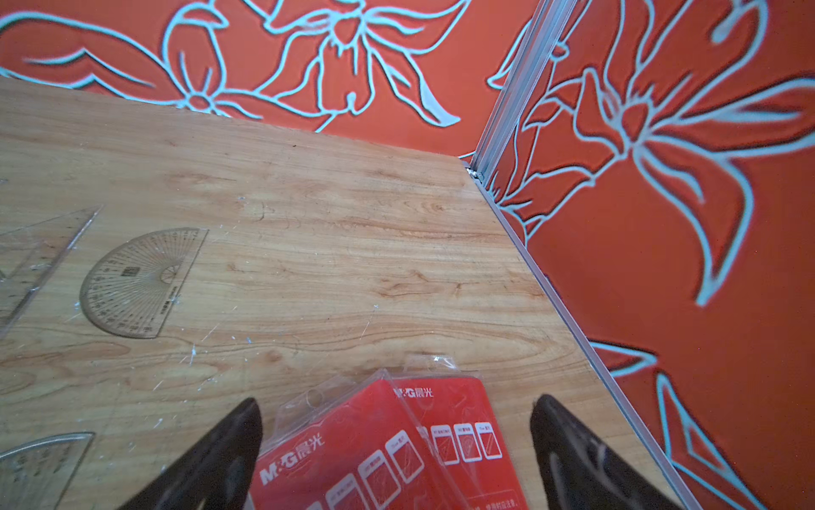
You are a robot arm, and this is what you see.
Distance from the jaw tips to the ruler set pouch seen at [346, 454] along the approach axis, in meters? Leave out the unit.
0.022
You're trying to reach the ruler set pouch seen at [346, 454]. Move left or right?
left
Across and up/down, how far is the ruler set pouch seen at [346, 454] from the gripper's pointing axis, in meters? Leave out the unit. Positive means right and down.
(-0.027, 0.062)
